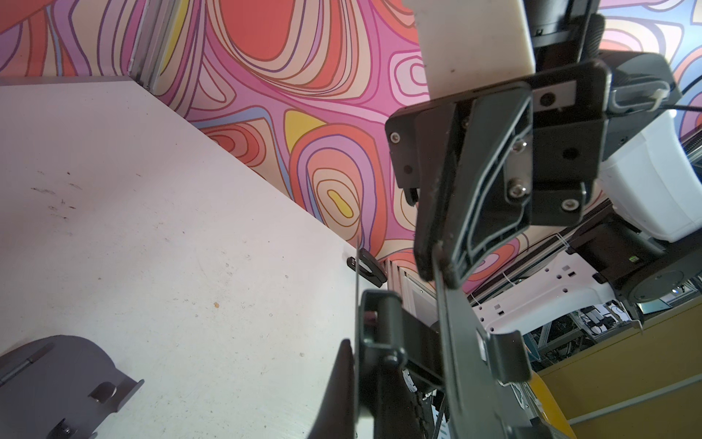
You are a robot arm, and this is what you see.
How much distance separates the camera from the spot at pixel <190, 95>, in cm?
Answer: About 57.6 cm
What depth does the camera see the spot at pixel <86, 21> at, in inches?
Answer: About 16.1 in
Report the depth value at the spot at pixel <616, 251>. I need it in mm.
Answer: About 305 mm
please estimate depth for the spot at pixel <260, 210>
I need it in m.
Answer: About 0.502 m
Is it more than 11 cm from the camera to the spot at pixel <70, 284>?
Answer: Yes
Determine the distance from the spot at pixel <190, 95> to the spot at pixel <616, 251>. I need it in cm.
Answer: About 82.0 cm
